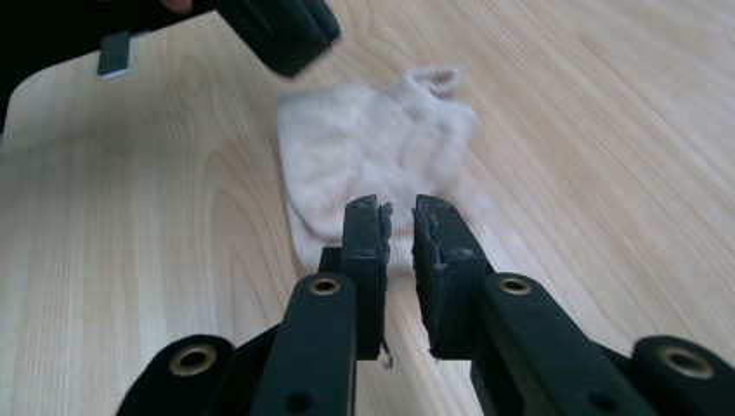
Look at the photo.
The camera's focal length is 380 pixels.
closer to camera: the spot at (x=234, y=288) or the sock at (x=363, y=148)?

The spot at (x=234, y=288).

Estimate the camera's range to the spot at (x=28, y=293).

175 millimetres.

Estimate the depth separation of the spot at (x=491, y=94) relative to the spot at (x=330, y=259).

117 millimetres.

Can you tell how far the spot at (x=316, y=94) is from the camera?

204 millimetres.

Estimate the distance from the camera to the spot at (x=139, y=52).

267 millimetres.

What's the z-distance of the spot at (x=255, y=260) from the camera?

167 millimetres.

